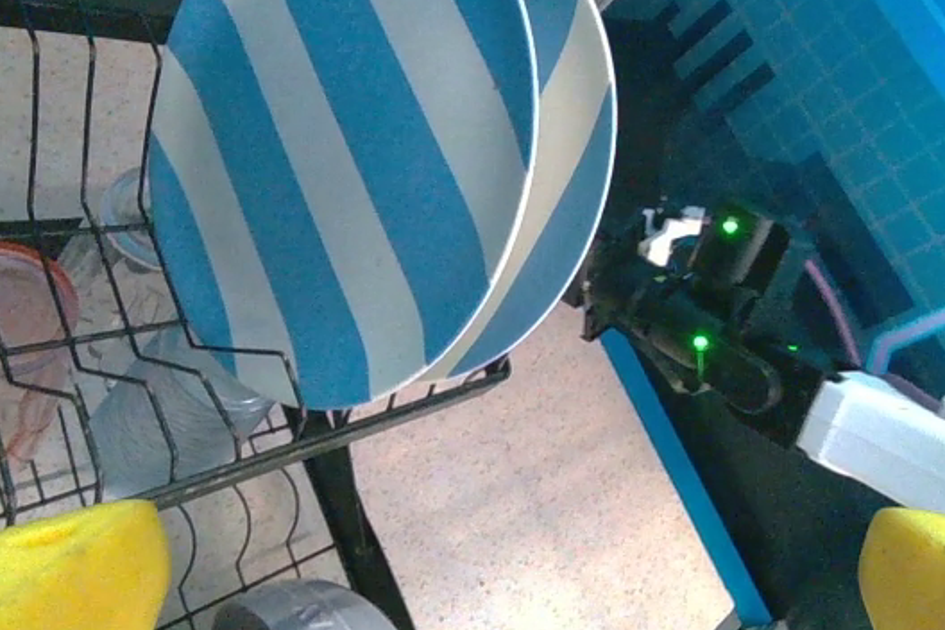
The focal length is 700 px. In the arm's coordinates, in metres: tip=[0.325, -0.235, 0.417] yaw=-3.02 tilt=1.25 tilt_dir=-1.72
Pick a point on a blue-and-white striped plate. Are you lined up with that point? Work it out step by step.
Blue-and-white striped plate: at (344, 127)
Going straight down, the gripper lands: below the image
Error right in the image: about -0.005 m
Error up in the image: about 0.175 m
Image right, in the arm's axes = (cos(yaw), sin(yaw)) = (cos(-3.02), sin(-3.02)) = (-0.993, -0.121)
Image up, in the arm's axes = (-sin(yaw), cos(yaw)) = (0.121, -0.993)
Move = error right * image right + error up * image up = -0.005 * (-0.993, -0.121) + 0.175 * (0.121, -0.993) = (0.026, -0.173) m
Target = tip + move = (0.325, -0.235) + (0.026, -0.173) = (0.351, -0.408) m
Length of the move = sqrt(0.026^2 + (-0.173)^2) = 0.175 m
Lined up (within 0.02 m)? 0.175 >= 0.02, so no
